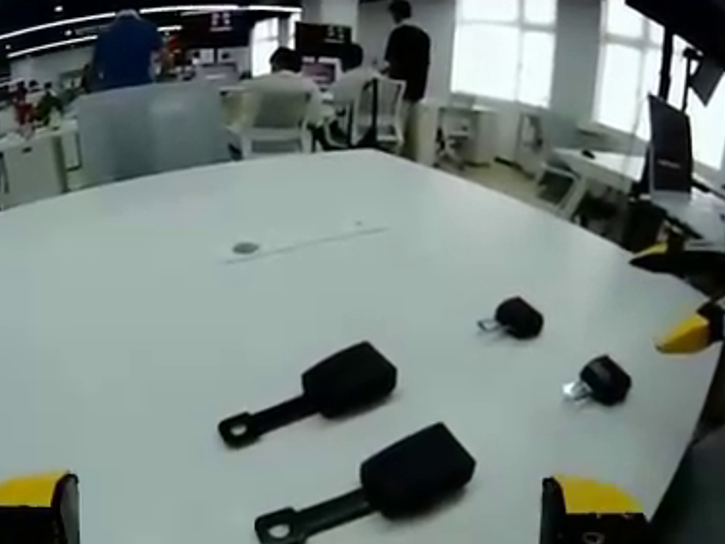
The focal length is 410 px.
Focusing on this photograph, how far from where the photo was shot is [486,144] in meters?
4.46

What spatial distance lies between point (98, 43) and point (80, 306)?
2.58 metres

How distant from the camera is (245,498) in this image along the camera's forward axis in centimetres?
24.8

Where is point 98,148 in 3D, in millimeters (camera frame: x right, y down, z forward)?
(-717, -353, 929)

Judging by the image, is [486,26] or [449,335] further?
[486,26]

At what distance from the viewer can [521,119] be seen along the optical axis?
171.45 inches

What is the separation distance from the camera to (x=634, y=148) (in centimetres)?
356.2

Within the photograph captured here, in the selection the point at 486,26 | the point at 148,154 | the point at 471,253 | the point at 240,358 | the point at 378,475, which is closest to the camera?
the point at 378,475

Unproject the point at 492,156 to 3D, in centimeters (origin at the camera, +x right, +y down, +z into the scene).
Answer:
(155.5, -134.7, 455.0)

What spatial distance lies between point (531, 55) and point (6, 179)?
538.6cm

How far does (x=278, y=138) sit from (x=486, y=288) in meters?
2.32

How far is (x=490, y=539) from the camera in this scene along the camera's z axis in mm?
234

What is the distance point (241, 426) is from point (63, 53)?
701.2cm

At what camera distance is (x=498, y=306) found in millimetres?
476

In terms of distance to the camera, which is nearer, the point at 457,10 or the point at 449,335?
the point at 449,335

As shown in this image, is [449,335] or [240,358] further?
[449,335]

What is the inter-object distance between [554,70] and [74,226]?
5.00 metres

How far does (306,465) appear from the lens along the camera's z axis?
0.28 meters

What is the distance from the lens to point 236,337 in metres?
0.41

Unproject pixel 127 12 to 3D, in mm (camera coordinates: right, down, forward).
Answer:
(-1529, -1818, 2063)

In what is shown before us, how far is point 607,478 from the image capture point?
0.28 meters

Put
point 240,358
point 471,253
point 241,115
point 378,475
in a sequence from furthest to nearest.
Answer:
point 241,115, point 471,253, point 240,358, point 378,475

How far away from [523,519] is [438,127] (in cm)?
395.3
